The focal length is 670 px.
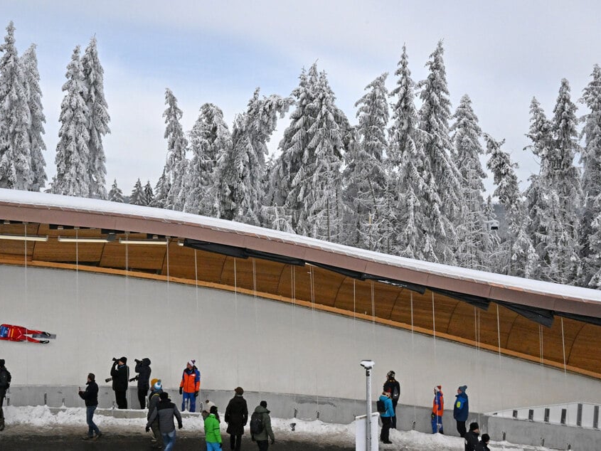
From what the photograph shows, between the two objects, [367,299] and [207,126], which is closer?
[367,299]

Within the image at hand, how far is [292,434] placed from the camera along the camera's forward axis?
1346 centimetres

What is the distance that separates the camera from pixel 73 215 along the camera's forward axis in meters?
12.9

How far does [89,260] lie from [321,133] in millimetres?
20118

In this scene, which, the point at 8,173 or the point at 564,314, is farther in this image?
the point at 8,173

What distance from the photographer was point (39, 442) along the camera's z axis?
11.8m

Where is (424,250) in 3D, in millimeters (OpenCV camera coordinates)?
(5554, 1127, 30234)

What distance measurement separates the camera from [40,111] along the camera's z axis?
37171 mm

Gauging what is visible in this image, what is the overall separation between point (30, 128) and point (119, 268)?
24.2 meters

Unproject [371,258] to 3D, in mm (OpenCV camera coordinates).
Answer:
(1413, 657, 13439)

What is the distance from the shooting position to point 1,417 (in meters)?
12.3

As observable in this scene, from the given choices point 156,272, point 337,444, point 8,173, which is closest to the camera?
point 337,444

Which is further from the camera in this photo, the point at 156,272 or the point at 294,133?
the point at 294,133

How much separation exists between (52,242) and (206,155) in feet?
80.7

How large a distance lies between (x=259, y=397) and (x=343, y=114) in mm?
23600

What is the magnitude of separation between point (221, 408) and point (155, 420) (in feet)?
11.2

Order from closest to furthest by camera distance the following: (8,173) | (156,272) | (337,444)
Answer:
(337,444) → (156,272) → (8,173)

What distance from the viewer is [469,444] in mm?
11092

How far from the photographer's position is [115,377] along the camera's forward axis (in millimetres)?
13603

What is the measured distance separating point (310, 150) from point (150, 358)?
20690 millimetres

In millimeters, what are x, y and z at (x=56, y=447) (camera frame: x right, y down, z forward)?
(-4213, 3826, 11562)

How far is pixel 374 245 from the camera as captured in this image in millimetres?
32019

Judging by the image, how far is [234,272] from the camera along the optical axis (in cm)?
1571
